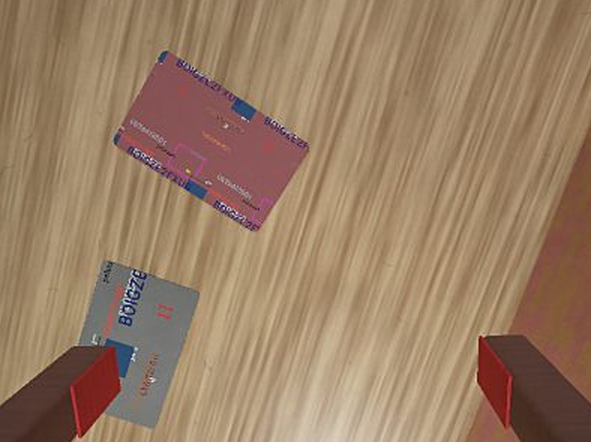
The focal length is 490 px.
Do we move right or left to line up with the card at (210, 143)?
left

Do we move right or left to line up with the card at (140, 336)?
left

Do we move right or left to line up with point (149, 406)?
left

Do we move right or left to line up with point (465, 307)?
right

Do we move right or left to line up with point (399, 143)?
right

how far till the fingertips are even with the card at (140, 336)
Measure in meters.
0.134 m

